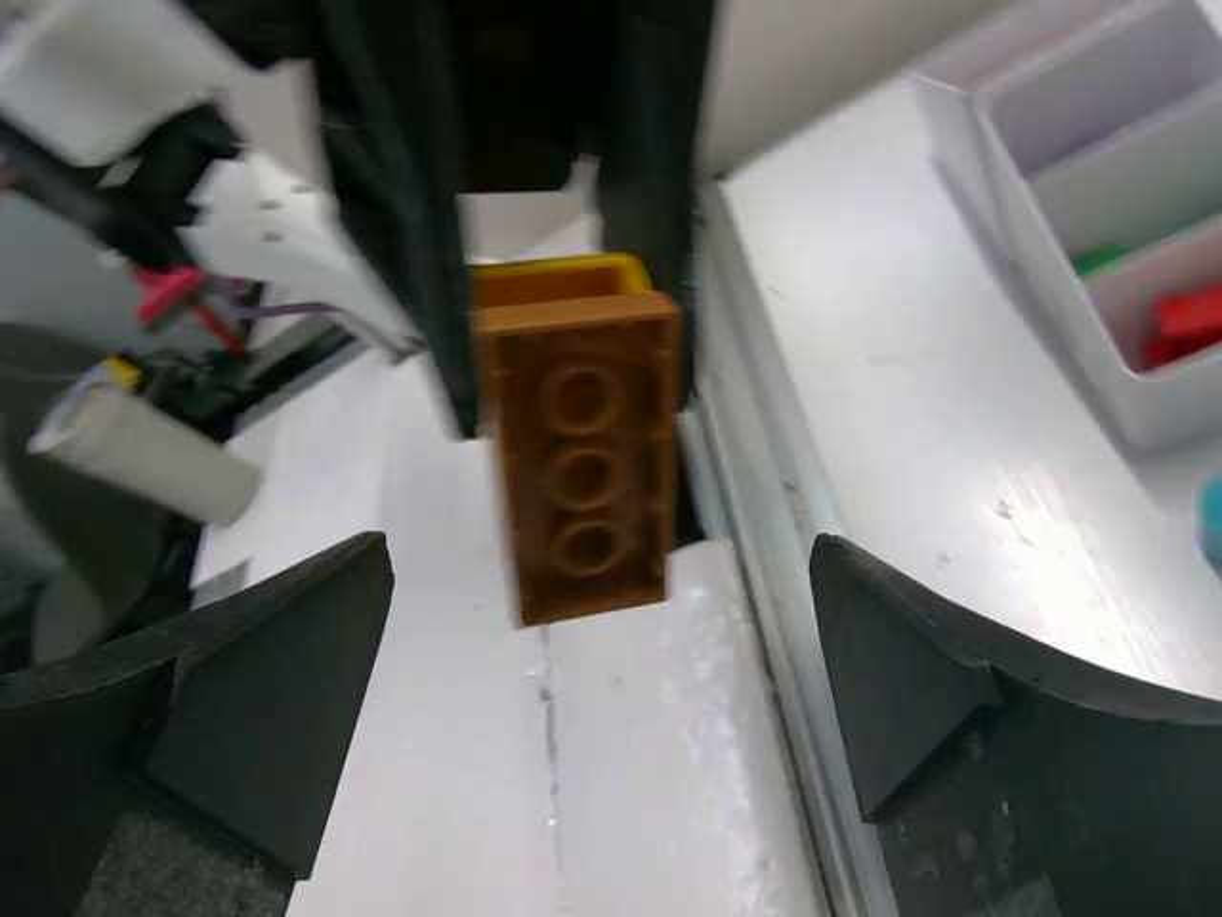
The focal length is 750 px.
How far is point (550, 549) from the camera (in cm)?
13.7
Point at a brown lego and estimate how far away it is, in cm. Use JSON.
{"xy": [579, 371], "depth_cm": 12.1}
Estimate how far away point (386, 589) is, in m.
0.146
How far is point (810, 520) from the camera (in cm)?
45.7
